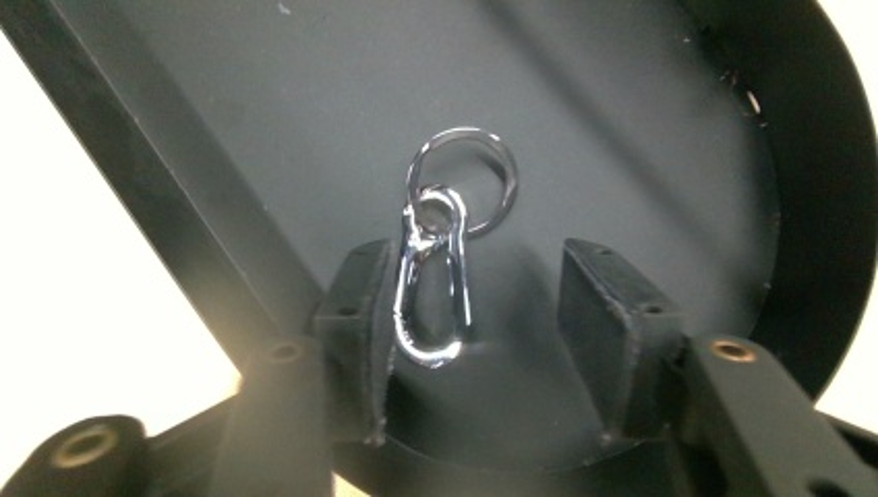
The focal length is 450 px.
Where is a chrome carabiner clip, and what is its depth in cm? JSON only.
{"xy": [425, 243], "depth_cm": 12.9}
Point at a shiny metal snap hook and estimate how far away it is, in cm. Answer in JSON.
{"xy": [504, 168], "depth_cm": 13.0}
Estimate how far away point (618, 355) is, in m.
0.073
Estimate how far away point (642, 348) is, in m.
0.069
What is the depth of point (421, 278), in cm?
12.9
